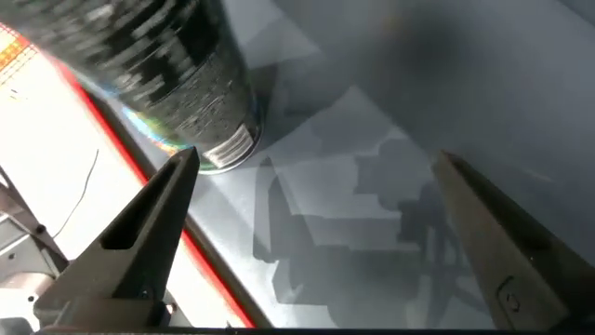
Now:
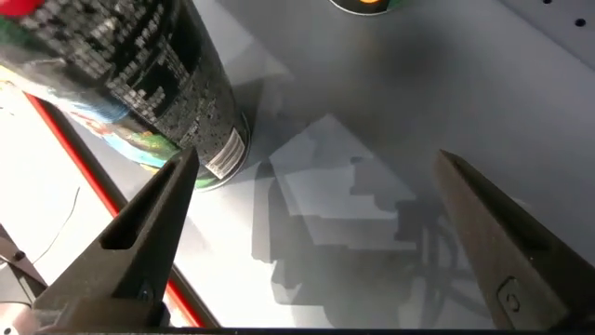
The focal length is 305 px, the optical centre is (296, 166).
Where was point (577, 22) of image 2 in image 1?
out of view
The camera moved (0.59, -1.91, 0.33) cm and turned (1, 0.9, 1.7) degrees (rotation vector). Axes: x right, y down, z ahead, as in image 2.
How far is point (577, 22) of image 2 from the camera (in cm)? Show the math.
In image 1: out of view, so can't triangulate
Depth ≈ 21.1 cm
